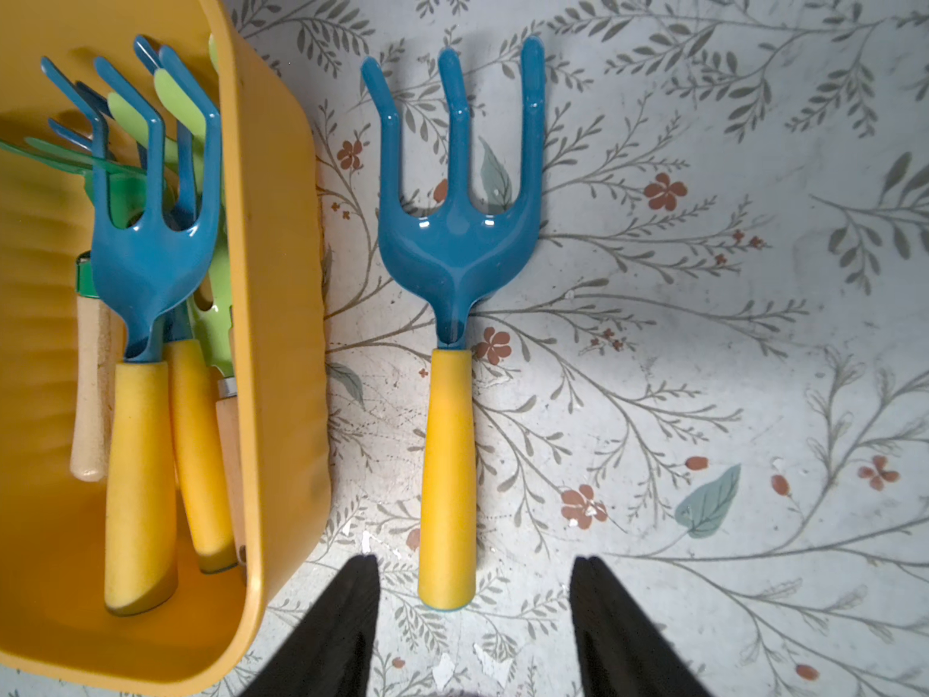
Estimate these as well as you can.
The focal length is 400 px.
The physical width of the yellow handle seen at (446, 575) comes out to 0.9 inches.
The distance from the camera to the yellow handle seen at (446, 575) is 6.6 inches.
